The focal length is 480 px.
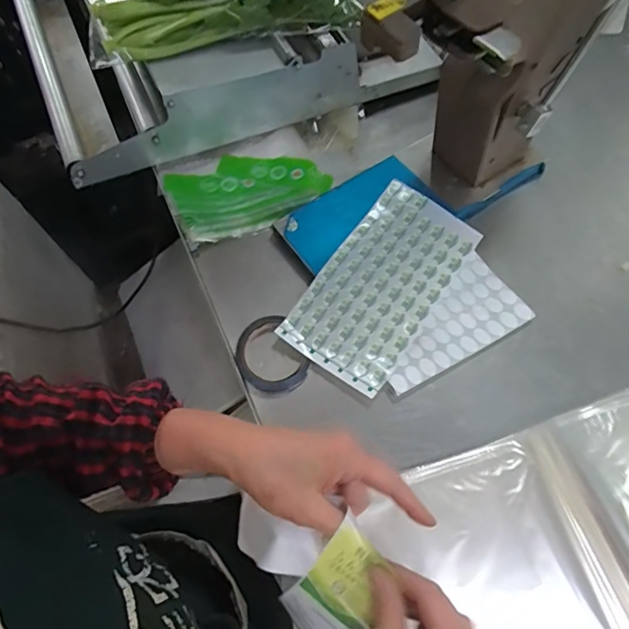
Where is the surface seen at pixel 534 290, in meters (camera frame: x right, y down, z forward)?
(0.288, -0.031, 0.627)

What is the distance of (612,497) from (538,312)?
0.230 metres

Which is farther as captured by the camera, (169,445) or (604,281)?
(604,281)

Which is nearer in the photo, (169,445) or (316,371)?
(169,445)

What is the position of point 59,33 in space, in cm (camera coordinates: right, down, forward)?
(-36.2, -40.0, 68.4)

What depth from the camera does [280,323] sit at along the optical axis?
58.1 centimetres

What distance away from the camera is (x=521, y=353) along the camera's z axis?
1.903 ft

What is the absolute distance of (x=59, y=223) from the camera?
42.88 inches

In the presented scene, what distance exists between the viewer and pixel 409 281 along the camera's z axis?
1.974 feet

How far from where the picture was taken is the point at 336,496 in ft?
1.204

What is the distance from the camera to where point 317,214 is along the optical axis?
2.082ft

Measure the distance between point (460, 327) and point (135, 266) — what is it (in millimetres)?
937

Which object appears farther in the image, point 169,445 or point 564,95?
point 564,95

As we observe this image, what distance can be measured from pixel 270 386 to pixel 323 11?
50.4 centimetres

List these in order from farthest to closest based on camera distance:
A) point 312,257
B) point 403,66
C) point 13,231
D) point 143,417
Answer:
point 13,231 → point 403,66 → point 312,257 → point 143,417

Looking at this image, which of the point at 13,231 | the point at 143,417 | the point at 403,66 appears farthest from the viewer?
the point at 13,231

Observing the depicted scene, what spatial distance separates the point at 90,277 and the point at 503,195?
1.015 metres

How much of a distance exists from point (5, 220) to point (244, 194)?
545 millimetres

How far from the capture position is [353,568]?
337 millimetres

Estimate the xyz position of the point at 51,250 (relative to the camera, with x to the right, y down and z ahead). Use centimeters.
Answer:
(-59.4, -14.5, 108.4)

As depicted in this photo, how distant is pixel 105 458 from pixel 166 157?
1.434 ft

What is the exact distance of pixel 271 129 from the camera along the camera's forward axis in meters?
0.682

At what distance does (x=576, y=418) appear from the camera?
50.2 centimetres
